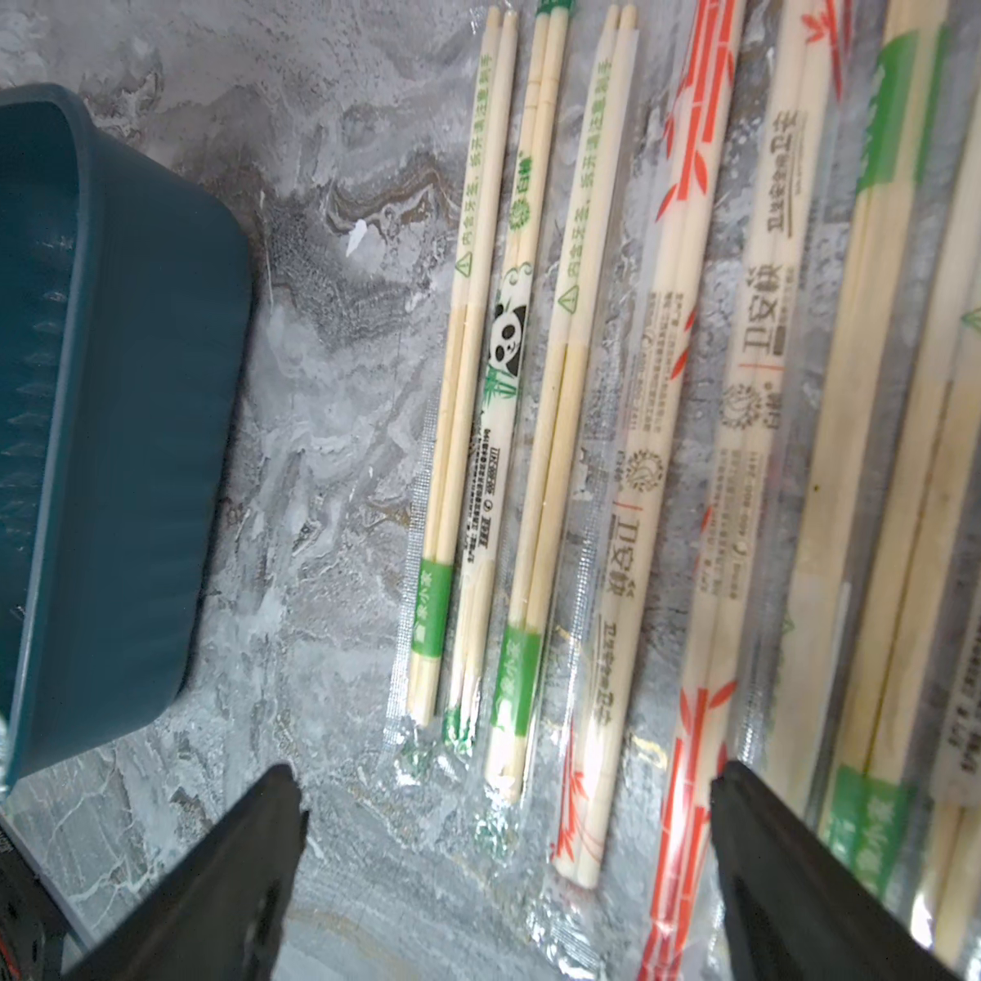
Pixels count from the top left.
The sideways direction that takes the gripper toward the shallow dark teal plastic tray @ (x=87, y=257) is left.
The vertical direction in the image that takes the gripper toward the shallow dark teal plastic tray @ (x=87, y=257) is up.
